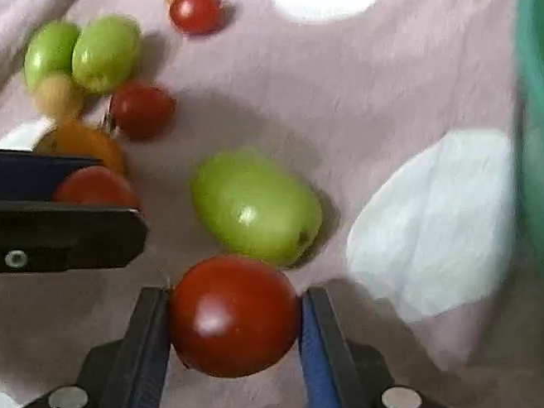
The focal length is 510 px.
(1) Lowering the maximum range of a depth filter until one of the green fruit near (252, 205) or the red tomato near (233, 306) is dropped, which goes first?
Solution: The green fruit
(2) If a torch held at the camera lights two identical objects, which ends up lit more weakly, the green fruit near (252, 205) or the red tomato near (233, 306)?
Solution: The green fruit
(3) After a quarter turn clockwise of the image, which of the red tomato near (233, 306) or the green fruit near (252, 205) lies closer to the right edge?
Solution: The green fruit
